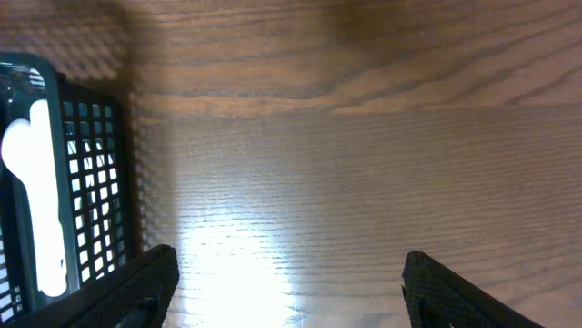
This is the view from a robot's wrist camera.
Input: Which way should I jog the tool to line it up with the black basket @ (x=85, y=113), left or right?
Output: Pretty sure it's left.
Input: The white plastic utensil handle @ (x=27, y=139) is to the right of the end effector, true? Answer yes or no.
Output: no
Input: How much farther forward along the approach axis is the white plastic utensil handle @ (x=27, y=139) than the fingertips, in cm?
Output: Around 16 centimetres to go.
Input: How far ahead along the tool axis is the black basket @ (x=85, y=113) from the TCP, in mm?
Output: About 121 millimetres along the axis.
